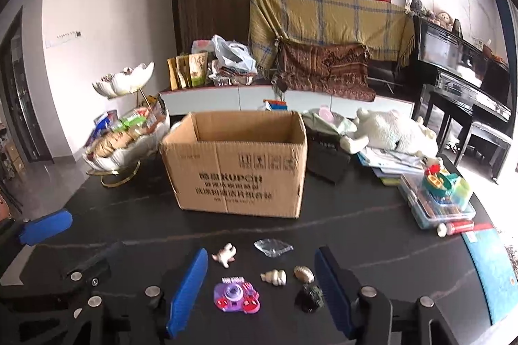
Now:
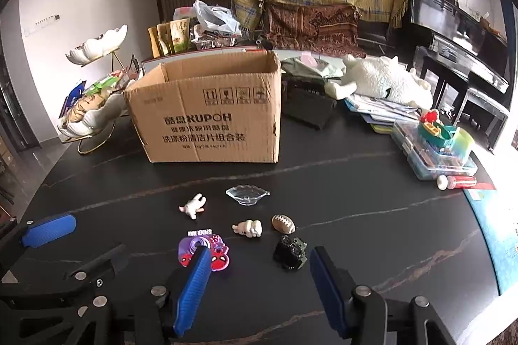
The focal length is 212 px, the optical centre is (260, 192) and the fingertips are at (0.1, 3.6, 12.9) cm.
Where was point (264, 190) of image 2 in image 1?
[287, 243]
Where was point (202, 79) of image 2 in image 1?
[238, 145]
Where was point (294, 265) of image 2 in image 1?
[313, 308]
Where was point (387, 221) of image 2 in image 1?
[392, 269]
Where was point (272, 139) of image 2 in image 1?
[296, 199]
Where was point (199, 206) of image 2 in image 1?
[231, 256]
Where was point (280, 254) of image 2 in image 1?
[301, 299]
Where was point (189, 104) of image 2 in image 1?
[224, 164]
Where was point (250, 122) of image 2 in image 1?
[278, 185]
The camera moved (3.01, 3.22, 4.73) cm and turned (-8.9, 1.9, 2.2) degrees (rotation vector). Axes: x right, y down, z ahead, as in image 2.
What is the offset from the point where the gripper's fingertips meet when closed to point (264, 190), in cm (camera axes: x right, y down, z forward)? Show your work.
Same point in image 1: (287, 243)
Lens distortion: too large to triangulate
Depth by eye ≈ 28.6 cm
Right of the camera = (x - centre x) * depth / focal length = (264 - 260) * 28.6 / 212 = 0.5 cm
Down from the camera = (y - centre y) * depth / focal length = (190 - 192) * 28.6 / 212 = -0.3 cm
Offset = (right, down, depth) - fingertips = (0.5, -0.3, 28.6) - (0.1, 3.6, 12.9) = (0.4, -3.9, 15.7) cm
Would closing now pinch that exact spot? no
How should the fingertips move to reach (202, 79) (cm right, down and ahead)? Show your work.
Same point in image 1: (238, 145)
Lens distortion: too large to triangulate
Depth by eye ≈ 23.3 cm
Right of the camera ≈ -7.4 cm
Down from the camera ≈ -14.3 cm
Offset = (right, down, depth) - fingertips = (-7.4, -14.3, 23.3) - (0.1, 3.6, 12.9) = (-7.5, -17.9, 10.4) cm
Would closing now pinch that exact spot? no
